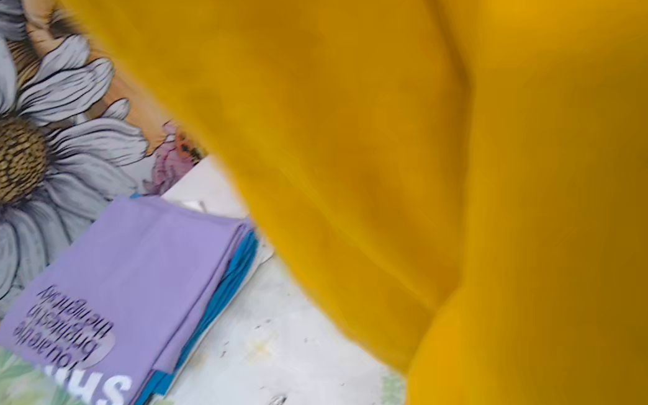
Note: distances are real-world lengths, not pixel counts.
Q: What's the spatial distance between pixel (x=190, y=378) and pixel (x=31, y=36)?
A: 42.2 cm
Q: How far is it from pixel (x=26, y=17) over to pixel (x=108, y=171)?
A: 18.7 cm
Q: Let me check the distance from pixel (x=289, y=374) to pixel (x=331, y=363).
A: 4.1 cm
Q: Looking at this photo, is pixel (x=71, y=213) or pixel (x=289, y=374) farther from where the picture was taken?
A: Pixel (x=71, y=213)
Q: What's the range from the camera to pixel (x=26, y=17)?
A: 54.8 cm
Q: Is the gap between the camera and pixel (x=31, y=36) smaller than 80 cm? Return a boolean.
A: True
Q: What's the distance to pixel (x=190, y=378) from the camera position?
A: 40.8 cm
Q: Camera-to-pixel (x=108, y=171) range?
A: 64.6 cm
